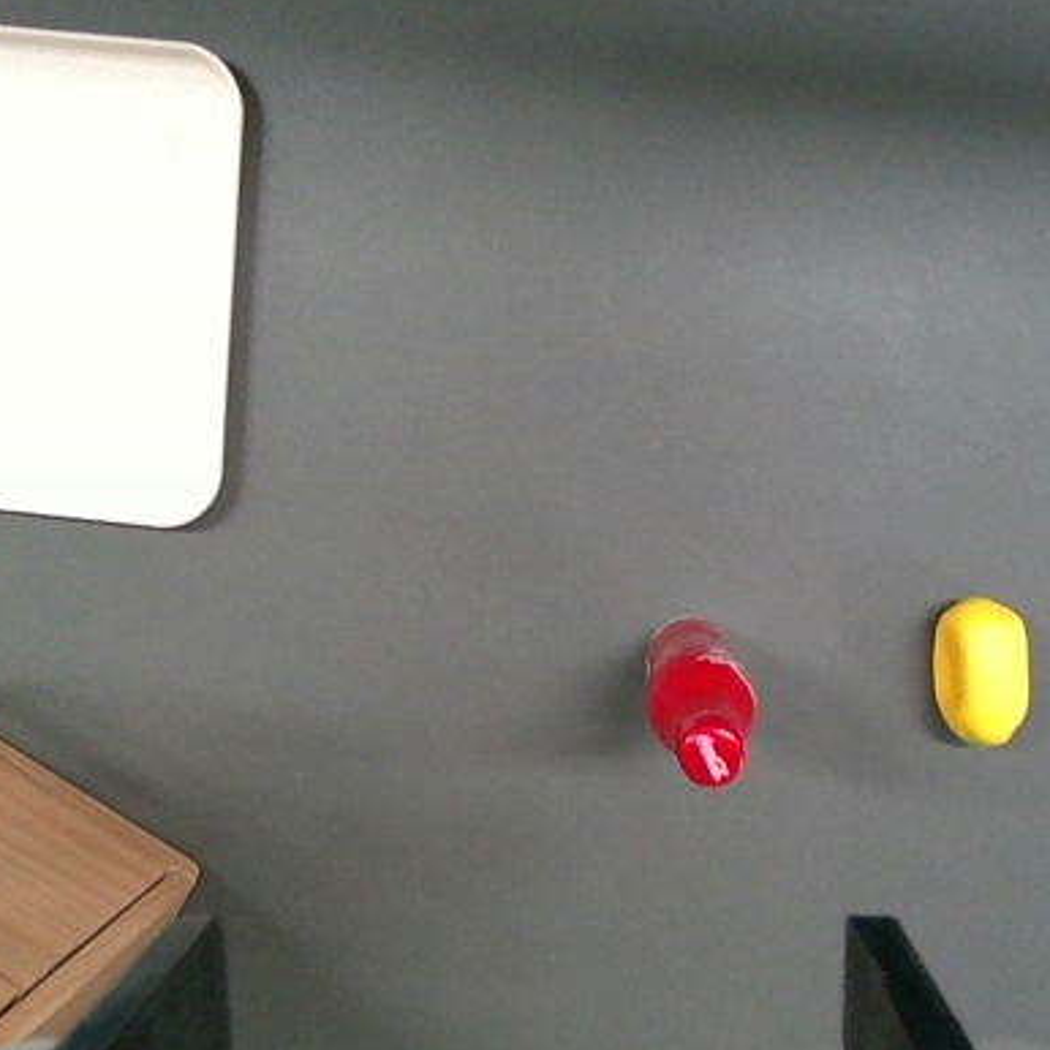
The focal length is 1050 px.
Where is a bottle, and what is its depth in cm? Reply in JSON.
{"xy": [700, 692], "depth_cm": 47.8}
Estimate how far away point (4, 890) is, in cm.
52.0
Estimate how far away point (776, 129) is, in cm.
57.9
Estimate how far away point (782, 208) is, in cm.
58.4
